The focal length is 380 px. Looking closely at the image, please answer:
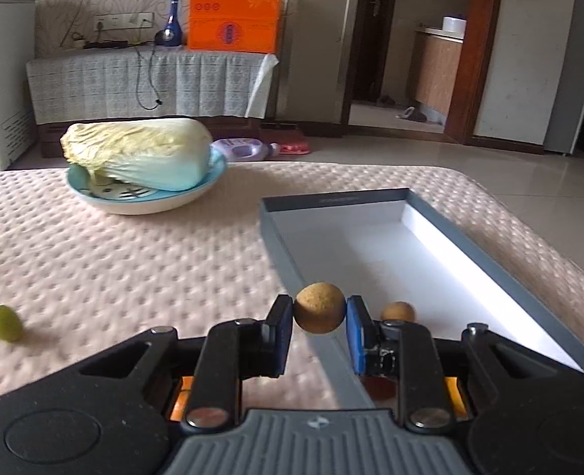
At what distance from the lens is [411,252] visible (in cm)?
37.1

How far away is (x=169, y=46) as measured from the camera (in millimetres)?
1638

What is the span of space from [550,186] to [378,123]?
130.7cm

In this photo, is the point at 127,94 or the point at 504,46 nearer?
the point at 127,94

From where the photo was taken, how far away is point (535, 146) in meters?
2.590

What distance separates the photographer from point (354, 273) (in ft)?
1.102

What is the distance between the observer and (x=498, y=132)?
246.1 centimetres

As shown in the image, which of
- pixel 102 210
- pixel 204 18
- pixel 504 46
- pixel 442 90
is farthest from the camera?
pixel 442 90

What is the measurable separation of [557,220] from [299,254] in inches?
75.22

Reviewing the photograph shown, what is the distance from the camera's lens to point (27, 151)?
5.266 feet

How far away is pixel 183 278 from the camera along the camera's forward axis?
1.033 feet

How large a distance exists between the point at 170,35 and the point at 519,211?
1.978 m

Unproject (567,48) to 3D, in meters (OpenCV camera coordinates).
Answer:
(2.172, -1.484, 2.145)

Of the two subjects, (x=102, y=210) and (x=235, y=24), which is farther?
(x=235, y=24)

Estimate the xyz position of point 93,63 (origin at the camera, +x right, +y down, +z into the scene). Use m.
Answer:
(-0.911, -0.760, 1.409)

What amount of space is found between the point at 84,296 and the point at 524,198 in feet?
7.092

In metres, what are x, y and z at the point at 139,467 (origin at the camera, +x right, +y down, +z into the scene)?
(-0.024, 0.036, 0.048)

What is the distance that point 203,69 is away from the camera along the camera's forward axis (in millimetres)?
1526

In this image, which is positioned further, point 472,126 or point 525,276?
point 472,126

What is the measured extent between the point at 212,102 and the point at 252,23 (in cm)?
40.5

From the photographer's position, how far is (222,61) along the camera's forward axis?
1516 mm

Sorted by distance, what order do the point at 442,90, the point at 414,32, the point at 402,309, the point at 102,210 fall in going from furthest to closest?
the point at 414,32 > the point at 442,90 > the point at 102,210 > the point at 402,309

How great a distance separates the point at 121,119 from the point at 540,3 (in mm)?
2830
